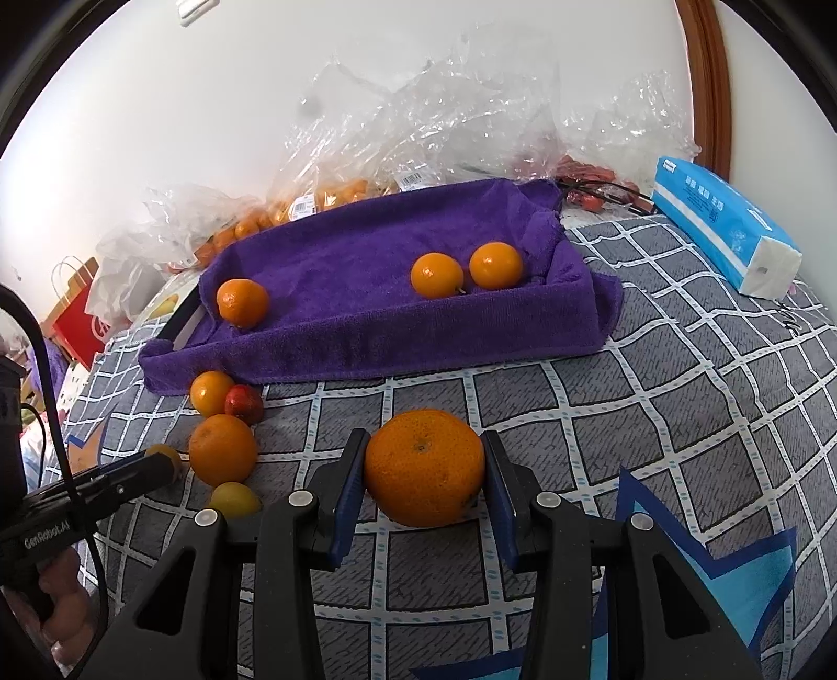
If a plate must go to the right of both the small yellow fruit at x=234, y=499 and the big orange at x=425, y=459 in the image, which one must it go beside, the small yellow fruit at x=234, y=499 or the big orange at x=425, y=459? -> the big orange
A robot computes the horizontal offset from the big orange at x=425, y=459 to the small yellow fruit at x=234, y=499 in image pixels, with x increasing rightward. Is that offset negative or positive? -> negative
